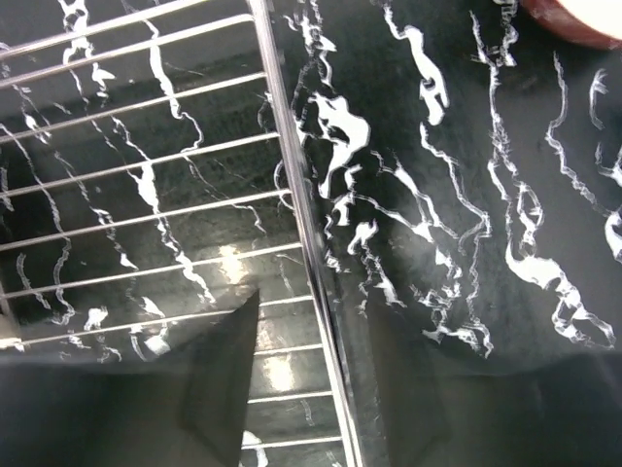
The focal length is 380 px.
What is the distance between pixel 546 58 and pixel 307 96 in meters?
0.129

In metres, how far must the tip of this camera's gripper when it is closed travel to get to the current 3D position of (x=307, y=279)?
0.089

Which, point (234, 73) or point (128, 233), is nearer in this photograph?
point (234, 73)

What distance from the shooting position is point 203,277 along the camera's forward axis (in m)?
0.245

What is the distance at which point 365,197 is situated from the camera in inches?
8.82

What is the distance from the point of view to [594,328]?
224 millimetres

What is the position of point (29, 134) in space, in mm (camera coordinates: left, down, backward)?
(181, -65, -238)

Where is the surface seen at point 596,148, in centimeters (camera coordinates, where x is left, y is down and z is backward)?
(-15.4, -4.9, -20.6)

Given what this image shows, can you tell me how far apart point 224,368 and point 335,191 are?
0.154m

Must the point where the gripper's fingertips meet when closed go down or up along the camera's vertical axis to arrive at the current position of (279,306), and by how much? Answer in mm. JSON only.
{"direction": "down", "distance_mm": 25}

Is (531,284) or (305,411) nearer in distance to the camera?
(531,284)

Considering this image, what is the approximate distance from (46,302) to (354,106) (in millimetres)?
244

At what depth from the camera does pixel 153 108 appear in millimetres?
227

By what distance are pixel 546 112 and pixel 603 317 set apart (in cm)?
12.5

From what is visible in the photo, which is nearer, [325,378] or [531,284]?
[531,284]

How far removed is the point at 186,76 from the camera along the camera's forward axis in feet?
0.727

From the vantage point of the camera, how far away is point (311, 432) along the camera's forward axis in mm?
258

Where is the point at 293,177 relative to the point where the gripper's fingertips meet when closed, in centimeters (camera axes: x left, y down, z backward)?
(1.1, -5.5, -7.7)

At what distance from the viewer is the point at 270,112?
22.0 cm

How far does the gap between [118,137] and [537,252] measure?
0.856 feet

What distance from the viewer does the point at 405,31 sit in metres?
0.205

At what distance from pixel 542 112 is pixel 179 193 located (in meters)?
0.214

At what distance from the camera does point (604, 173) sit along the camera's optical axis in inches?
8.18

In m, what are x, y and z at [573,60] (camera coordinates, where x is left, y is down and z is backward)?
(-0.137, -0.093, -0.199)

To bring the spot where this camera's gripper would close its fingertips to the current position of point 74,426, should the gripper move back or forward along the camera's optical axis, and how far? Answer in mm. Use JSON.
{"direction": "back", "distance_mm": 110}
